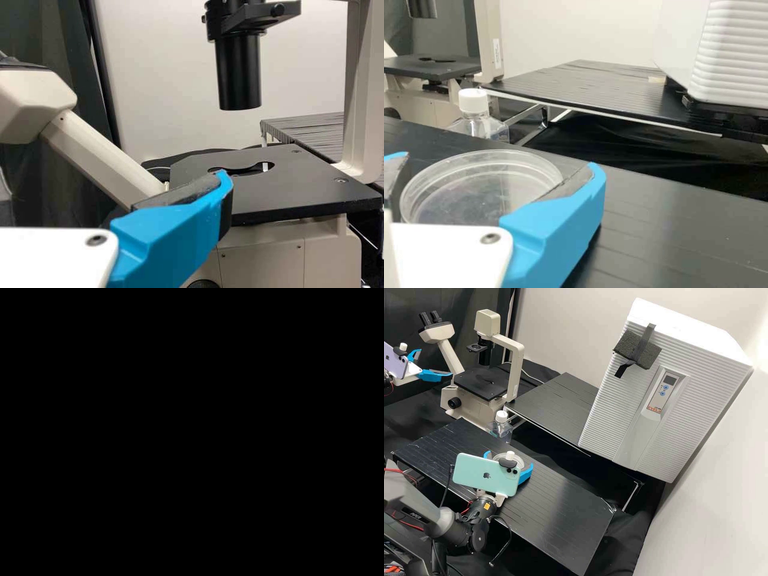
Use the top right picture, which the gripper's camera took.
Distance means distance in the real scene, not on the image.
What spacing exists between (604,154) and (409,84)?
0.464 m

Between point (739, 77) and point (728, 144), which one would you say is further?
point (728, 144)

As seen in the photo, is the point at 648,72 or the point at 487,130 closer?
the point at 487,130

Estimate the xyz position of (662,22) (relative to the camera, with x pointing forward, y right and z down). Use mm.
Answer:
(586, 187, -261)

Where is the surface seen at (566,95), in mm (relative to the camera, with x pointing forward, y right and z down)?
(472, -16, -85)

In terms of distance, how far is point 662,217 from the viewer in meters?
0.183

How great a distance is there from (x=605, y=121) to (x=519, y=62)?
0.532 m

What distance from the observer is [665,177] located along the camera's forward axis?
2.003 feet

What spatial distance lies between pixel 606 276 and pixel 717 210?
10.4 centimetres

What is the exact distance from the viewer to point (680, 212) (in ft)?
0.622

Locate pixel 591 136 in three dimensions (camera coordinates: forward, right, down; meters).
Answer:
(0.795, 0.046, -0.021)

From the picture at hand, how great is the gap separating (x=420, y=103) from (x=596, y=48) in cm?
73.0

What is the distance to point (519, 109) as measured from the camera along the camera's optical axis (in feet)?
2.303

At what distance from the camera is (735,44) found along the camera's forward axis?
27.4 centimetres

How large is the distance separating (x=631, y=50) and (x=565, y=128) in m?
0.432

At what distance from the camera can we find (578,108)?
42.6 cm

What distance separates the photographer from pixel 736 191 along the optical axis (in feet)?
1.809

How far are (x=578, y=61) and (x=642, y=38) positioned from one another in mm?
249

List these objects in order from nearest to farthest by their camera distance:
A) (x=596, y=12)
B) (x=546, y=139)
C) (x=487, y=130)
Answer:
1. (x=487, y=130)
2. (x=546, y=139)
3. (x=596, y=12)

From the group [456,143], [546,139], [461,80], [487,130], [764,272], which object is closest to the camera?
[764,272]

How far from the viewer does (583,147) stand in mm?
723

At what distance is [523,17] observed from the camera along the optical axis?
112.3 centimetres

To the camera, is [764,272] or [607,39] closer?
[764,272]
